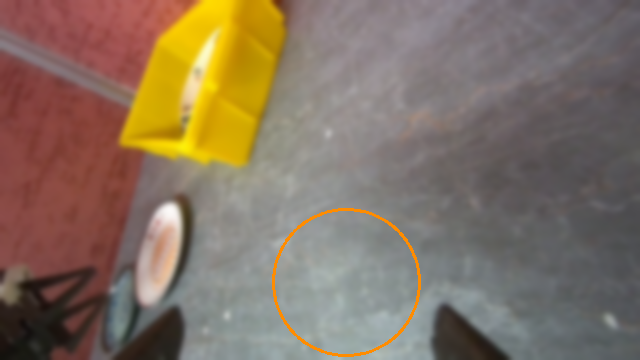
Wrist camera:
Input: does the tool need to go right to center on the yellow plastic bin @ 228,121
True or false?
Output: false
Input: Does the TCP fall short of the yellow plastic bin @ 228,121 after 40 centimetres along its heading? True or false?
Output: false
